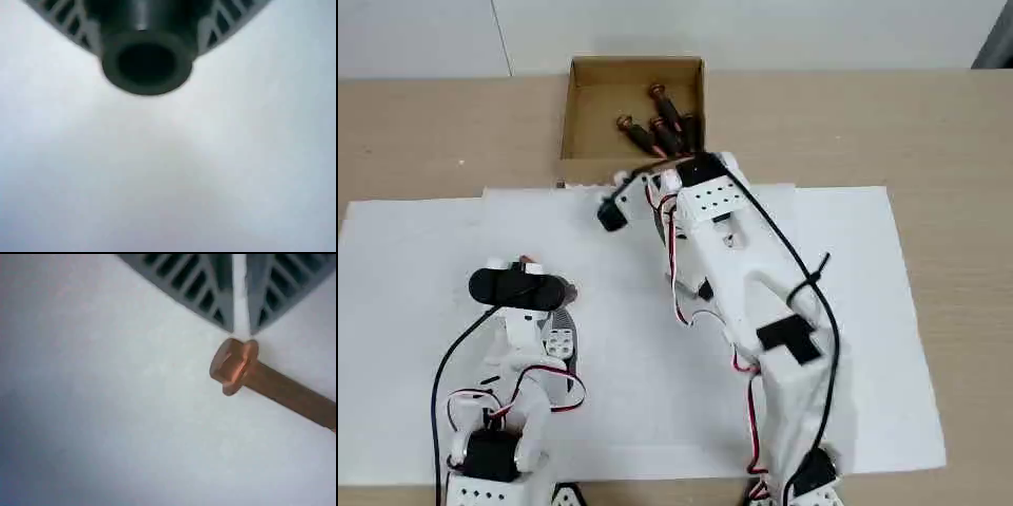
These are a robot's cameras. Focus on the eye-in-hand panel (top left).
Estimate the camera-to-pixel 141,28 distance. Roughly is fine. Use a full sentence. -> The range from the camera to pixel 141,28 is 9 centimetres.
